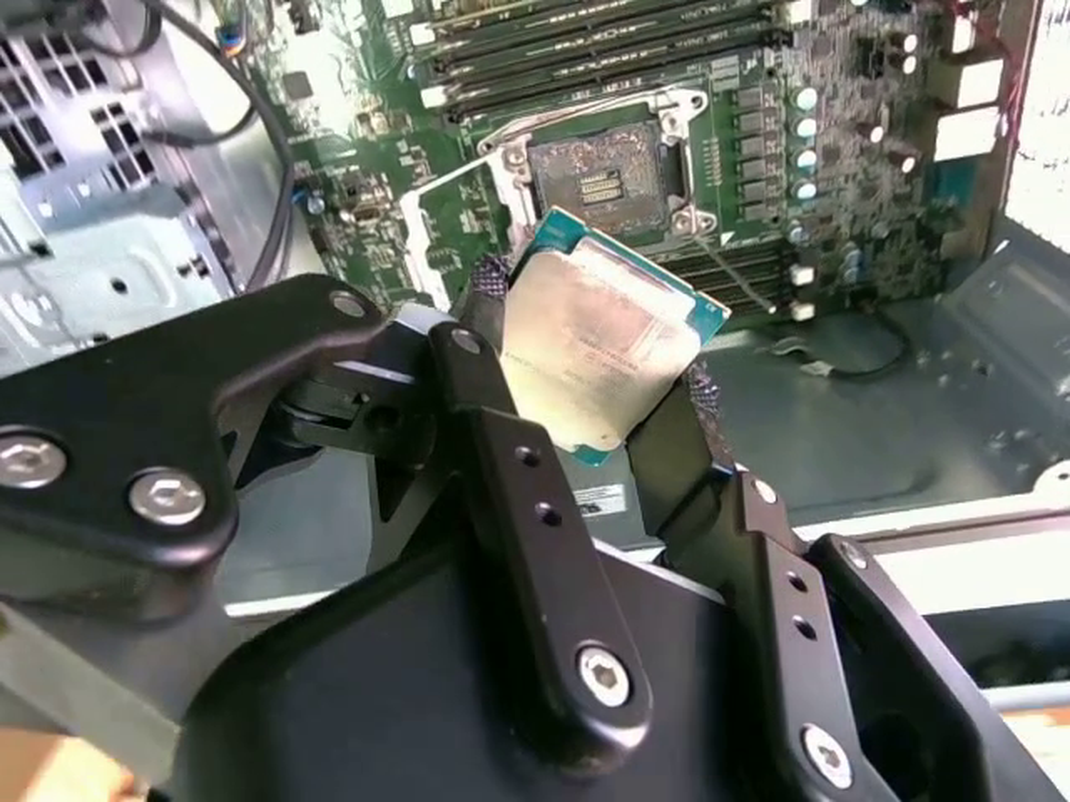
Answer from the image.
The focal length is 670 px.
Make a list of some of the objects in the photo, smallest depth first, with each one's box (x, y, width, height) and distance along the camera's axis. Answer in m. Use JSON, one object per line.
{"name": "black cable", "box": [79, 8, 83, 50], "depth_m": 0.266}
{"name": "black cable", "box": [140, 0, 154, 292], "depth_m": 0.283}
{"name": "green motherboard", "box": [252, 0, 743, 324], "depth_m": 0.299}
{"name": "black cable", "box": [828, 307, 87, 76], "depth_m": 0.305}
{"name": "black cable", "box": [142, 104, 115, 45], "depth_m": 0.312}

